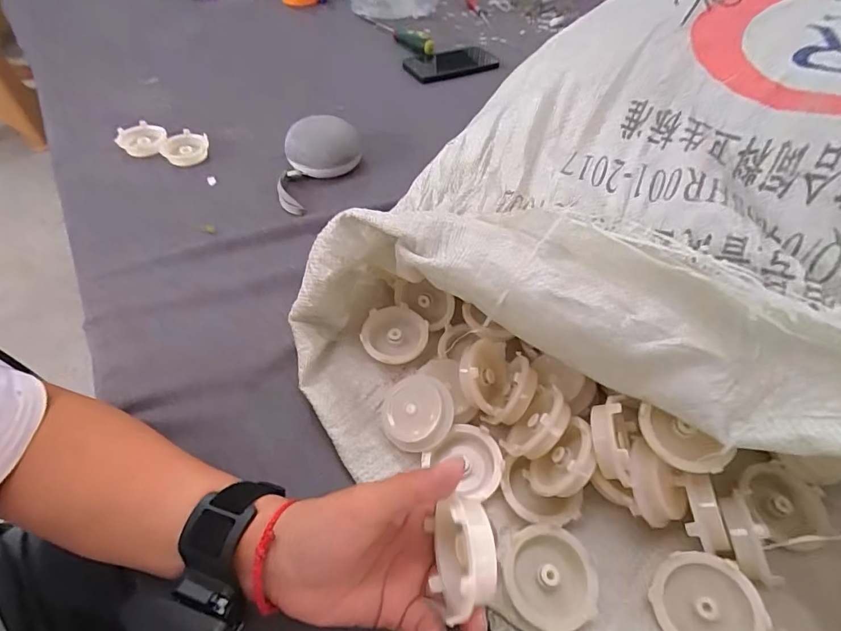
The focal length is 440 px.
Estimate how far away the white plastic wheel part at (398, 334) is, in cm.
39.2
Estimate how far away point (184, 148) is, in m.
0.573
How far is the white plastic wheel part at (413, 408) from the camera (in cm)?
32.9
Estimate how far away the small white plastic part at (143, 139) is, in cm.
58.1
